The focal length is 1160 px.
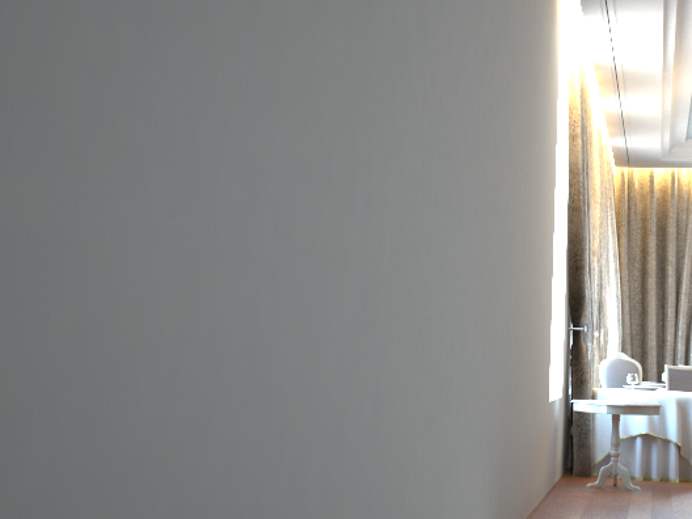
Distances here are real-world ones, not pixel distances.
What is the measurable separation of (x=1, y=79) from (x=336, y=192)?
5.57ft

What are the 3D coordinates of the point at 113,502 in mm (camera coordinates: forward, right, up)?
(2009, -388, -407)

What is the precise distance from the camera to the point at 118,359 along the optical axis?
2.01 m

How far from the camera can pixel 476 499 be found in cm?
597

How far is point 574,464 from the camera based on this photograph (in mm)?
11350

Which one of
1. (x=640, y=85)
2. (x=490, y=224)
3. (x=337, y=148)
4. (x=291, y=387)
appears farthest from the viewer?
(x=640, y=85)

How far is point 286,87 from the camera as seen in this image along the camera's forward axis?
2816 mm

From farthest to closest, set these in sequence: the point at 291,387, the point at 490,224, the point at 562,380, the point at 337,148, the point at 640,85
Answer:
the point at 640,85
the point at 562,380
the point at 490,224
the point at 337,148
the point at 291,387

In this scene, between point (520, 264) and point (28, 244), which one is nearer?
point (28, 244)

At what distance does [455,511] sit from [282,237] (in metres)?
2.88

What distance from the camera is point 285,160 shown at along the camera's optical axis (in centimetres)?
282

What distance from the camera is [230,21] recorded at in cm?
244

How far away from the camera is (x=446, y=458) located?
16.7 feet

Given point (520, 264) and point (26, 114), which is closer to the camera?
point (26, 114)

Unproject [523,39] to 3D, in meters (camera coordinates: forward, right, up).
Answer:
(7.47, 1.16, 1.43)

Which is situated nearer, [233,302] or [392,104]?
[233,302]

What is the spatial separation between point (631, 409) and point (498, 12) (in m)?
4.98

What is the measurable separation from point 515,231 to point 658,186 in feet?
35.7

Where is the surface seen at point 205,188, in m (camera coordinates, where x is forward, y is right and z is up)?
(2.34, -0.28, 0.14)

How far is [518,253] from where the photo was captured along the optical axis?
24.5 ft

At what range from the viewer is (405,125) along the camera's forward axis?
411 centimetres

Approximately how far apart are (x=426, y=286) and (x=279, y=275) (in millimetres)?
1811

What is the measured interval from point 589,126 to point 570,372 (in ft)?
8.39
